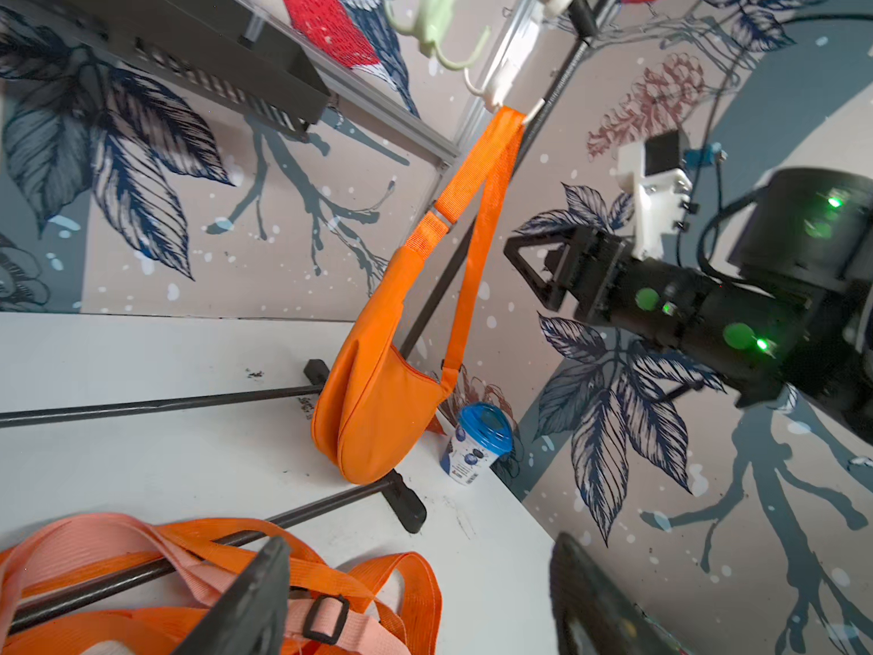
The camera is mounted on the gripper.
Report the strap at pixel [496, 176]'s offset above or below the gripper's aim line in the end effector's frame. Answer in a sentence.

To bring the jaws onto the strap at pixel [496, 176] vertically in the wrist view, the gripper should travel 4.1 cm up.

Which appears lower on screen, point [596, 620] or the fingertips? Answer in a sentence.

Point [596, 620] is lower in the image.

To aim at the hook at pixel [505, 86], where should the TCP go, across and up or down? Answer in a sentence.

The alignment correction needed for the hook at pixel [505, 86] in the gripper's own frame is 8.8 cm right and 11.9 cm up.

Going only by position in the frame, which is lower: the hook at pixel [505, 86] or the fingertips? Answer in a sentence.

The fingertips are lower in the frame.

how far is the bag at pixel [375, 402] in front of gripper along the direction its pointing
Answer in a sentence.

For the fingertips to be even with the bag at pixel [375, 402], the arm must advance 27.3 cm.

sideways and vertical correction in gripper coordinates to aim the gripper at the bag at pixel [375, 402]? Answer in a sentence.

The alignment correction needed for the bag at pixel [375, 402] in gripper coordinates is 4.4 cm left and 15.9 cm down.

